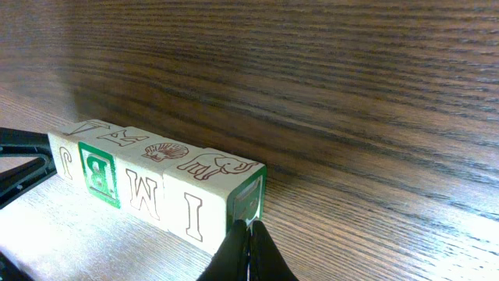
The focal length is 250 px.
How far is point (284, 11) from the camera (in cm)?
8.8
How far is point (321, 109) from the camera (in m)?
0.091
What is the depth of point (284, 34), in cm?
9.0
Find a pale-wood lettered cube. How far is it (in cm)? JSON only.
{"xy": [214, 182], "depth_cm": 9.3}
